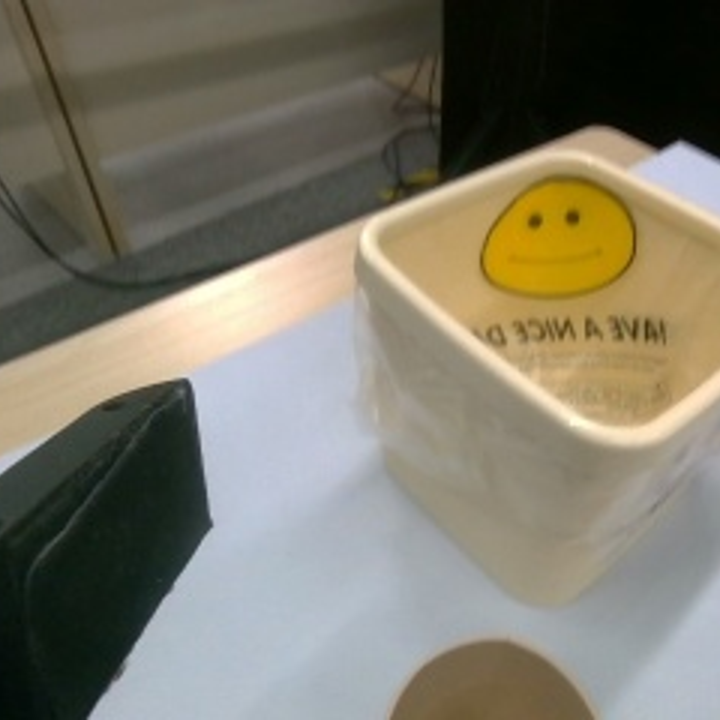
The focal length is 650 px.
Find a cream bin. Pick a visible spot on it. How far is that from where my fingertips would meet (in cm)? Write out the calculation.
Where the fingertips would meet: pixel (502, 403), depth ~ 11.4 cm
Cream bin: pixel (577, 373), depth ~ 39.4 cm
Forward = object depth - fingertip depth = 39.4 - 11.4 = 28.0 cm
Right of the fingertips ~ 6.9 cm
Down from the fingertips ~ 0.0 cm
Straight-line distance = sqrt(forward**2 + right**2 + down**2) = sqrt(28.0**2 + 6.9**2 + 0.0**2) = 28.8 cm
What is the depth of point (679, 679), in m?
0.302
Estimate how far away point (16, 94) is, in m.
1.194
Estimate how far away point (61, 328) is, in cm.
137.0
